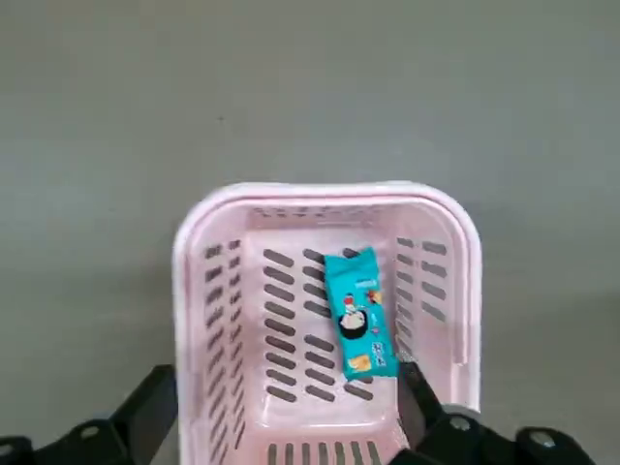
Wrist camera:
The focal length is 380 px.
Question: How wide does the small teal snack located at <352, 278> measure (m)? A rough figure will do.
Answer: 0.05 m

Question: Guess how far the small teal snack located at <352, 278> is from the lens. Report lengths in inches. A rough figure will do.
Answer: 14 in

